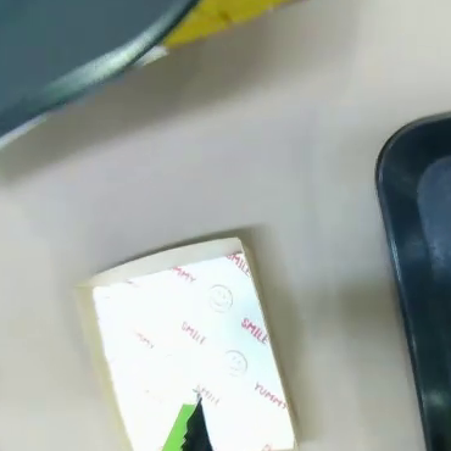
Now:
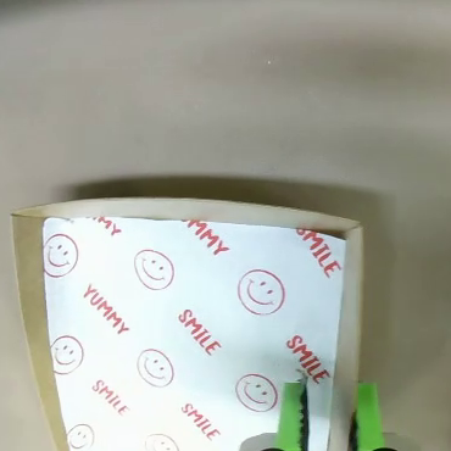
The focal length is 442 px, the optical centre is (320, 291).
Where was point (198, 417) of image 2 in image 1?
[206, 392]
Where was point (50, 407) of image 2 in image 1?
[114, 407]
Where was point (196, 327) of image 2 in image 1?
[191, 330]
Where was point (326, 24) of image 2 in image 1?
[208, 146]
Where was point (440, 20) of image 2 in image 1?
[261, 121]
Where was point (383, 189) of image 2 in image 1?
[260, 222]
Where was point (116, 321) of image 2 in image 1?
[147, 342]
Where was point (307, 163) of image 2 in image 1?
[220, 222]
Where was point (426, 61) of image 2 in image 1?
[260, 146]
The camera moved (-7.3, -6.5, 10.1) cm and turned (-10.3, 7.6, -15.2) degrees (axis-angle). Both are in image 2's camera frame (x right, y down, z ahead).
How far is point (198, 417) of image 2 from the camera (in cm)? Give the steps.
In image 1: (206, 392)
Lens distortion: too large to triangulate
Depth ~ 17.8 cm
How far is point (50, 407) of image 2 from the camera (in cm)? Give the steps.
In image 1: (114, 407)
Lens distortion: too large to triangulate
Depth ~ 16.8 cm
